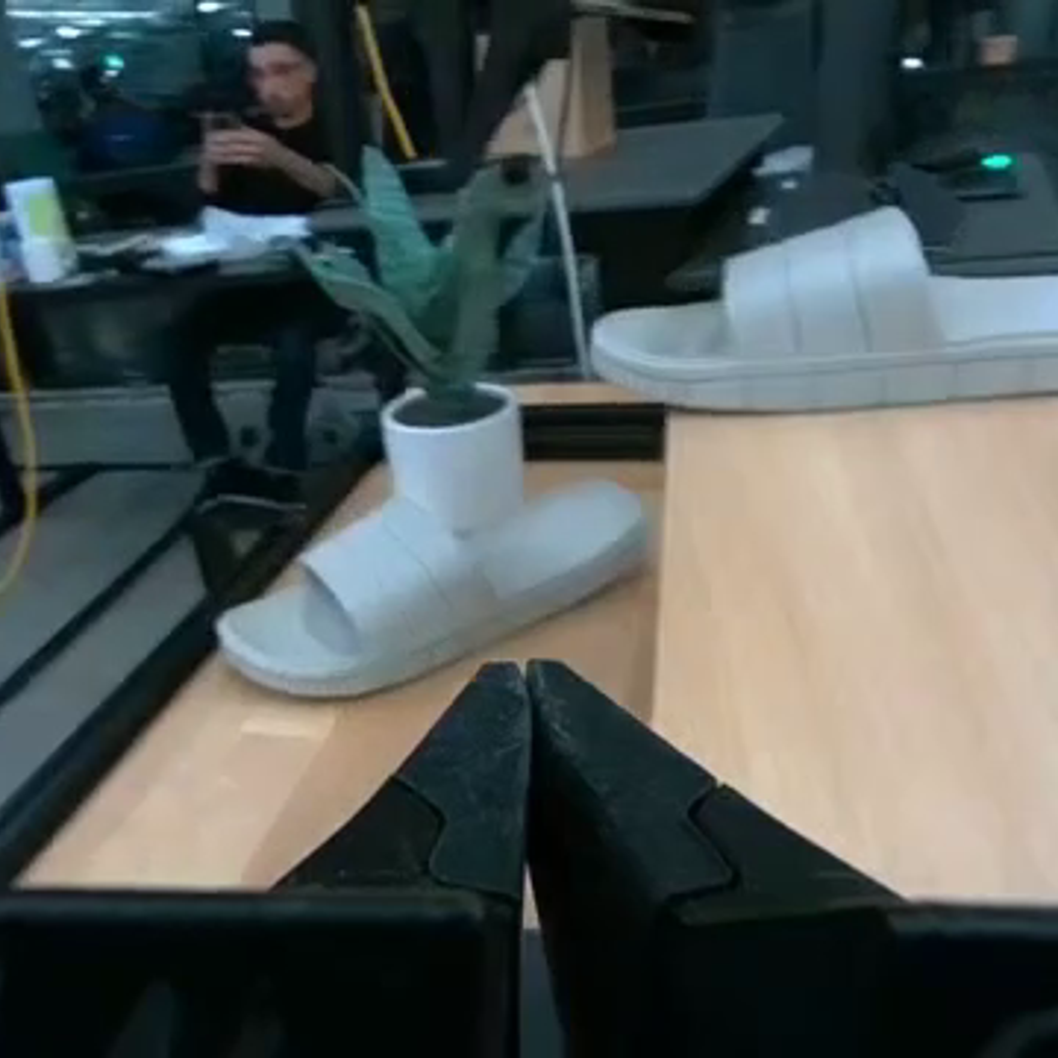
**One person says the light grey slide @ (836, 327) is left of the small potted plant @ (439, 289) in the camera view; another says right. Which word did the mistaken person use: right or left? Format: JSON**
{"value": "left"}

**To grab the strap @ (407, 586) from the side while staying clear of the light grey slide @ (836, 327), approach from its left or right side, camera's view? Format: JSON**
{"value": "left"}

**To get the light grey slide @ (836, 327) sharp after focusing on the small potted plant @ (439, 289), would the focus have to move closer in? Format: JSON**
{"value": "yes"}

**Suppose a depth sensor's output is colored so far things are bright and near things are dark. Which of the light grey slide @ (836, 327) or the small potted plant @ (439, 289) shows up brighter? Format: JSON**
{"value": "the small potted plant"}

